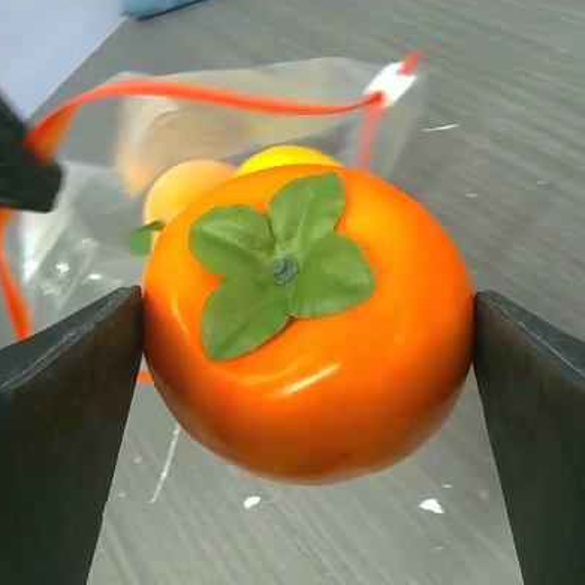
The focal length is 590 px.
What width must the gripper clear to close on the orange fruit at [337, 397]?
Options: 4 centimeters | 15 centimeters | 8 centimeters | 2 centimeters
8 centimeters
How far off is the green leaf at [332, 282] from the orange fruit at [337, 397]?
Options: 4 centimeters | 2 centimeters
2 centimeters
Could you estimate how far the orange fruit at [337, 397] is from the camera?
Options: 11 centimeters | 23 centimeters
11 centimeters
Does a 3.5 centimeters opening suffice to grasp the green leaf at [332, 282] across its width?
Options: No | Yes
Yes
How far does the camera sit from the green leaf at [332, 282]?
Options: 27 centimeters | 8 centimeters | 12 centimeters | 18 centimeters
12 centimeters
